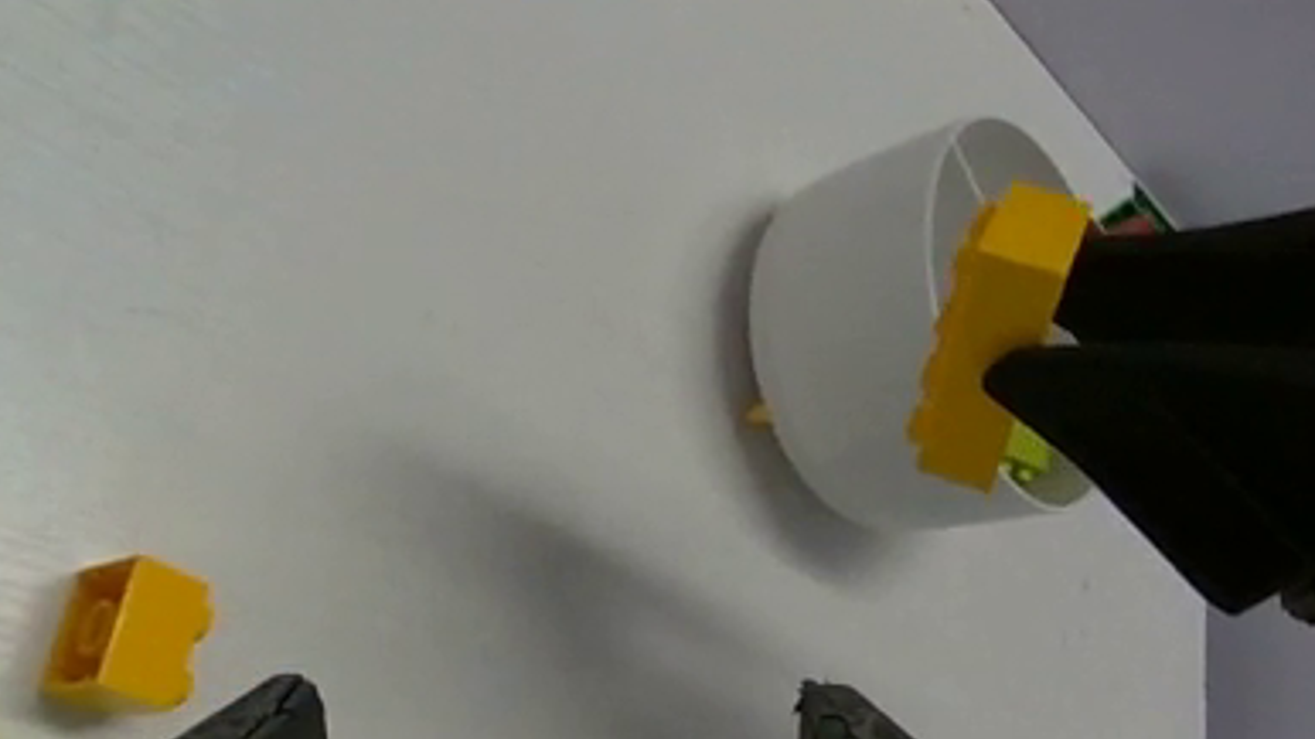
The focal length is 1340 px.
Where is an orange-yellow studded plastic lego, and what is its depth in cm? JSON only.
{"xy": [1020, 250], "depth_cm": 28.3}
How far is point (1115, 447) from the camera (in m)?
0.291
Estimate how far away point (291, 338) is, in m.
0.372
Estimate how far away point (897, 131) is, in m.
0.629
